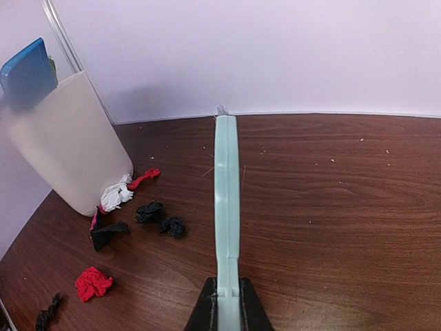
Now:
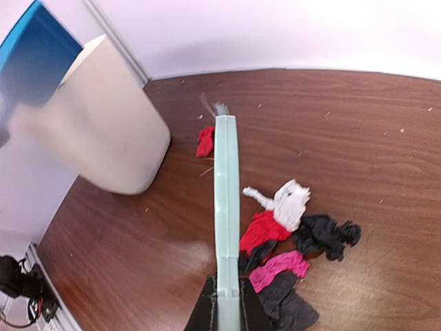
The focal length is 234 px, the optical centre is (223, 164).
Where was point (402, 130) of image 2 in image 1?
[332, 160]
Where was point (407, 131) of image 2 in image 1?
[338, 160]
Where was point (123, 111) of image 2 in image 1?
[82, 143]
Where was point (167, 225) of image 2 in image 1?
[114, 250]
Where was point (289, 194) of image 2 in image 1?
hidden
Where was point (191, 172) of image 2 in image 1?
[139, 205]
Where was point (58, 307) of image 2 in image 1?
[8, 328]
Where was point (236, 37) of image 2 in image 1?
[188, 86]
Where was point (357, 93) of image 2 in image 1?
[293, 132]
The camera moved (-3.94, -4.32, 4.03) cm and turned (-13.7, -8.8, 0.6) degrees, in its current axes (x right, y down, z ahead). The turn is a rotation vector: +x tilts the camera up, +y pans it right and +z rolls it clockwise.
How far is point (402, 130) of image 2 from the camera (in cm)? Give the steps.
In image 1: (332, 160)
Lens distortion: too large to triangulate
Estimated depth ≈ 30.4 cm
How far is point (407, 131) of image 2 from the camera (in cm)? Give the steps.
In image 1: (338, 160)
Lens distortion: too large to triangulate
Estimated depth ≈ 29.8 cm
